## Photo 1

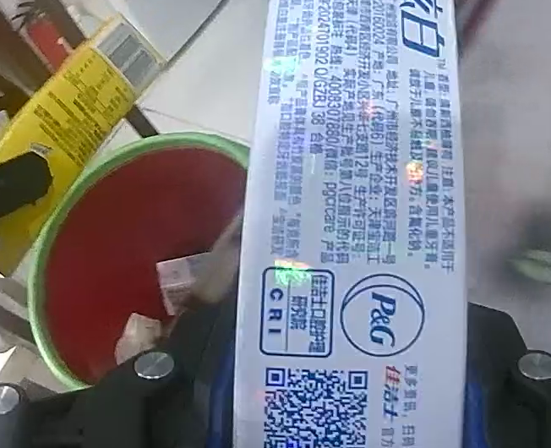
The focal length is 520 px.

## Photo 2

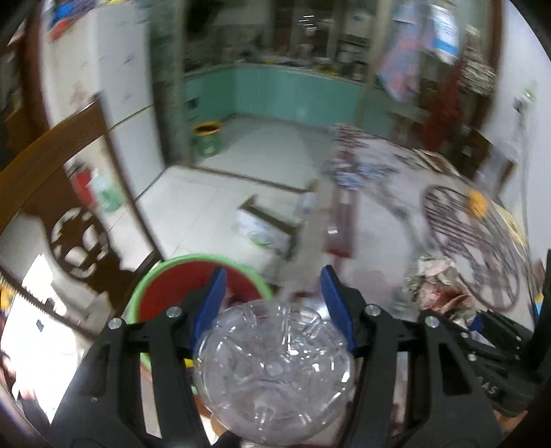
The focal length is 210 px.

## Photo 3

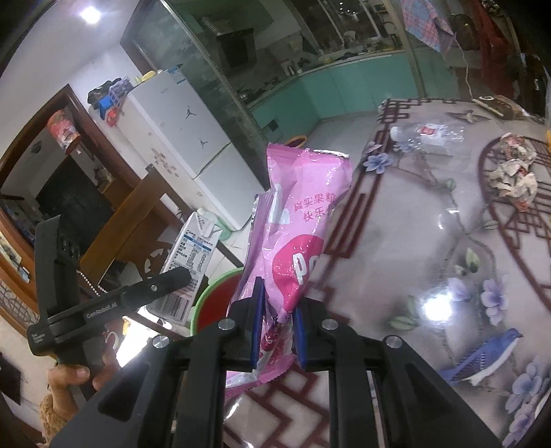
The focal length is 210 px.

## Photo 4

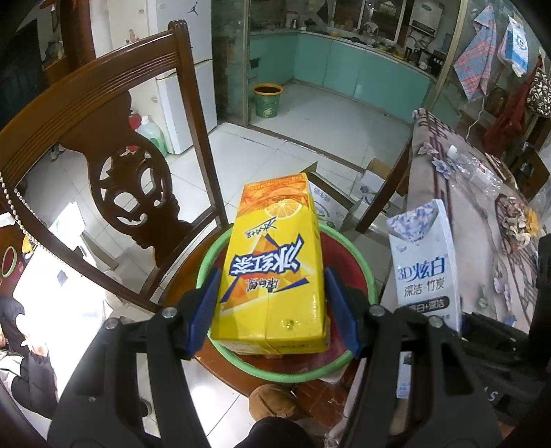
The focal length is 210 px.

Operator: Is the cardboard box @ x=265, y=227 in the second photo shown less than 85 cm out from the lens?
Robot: no
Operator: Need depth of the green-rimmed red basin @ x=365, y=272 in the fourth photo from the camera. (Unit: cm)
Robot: 28.2 cm
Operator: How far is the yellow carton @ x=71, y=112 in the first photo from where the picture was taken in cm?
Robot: 21.3 cm
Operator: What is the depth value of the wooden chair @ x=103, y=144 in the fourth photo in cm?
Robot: 24.3 cm
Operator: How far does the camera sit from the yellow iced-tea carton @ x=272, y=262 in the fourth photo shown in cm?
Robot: 11.6 cm
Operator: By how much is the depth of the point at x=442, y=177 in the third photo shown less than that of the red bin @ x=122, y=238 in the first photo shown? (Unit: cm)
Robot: 27.0 cm
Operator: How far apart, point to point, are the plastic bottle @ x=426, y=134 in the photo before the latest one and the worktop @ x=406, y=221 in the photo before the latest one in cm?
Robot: 17.4 cm
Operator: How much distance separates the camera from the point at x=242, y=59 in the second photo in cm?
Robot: 224.4 cm
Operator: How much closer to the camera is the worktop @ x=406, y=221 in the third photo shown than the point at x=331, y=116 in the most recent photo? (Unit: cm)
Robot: 167.0 cm
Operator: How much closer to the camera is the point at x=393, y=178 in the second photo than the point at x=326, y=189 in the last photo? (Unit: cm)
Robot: 55.4 cm
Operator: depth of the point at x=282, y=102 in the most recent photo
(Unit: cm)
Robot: 200.4 cm
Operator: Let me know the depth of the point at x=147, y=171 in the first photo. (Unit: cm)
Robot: 49.3 cm
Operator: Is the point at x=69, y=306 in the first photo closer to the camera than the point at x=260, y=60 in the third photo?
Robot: yes
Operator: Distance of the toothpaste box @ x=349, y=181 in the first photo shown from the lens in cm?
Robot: 8.7 cm
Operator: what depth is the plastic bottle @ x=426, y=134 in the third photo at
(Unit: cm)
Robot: 26.7 cm
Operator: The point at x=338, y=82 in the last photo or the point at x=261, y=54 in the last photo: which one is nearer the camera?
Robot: the point at x=261, y=54 in the last photo
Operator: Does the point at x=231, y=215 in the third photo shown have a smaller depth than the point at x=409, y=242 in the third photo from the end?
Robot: no
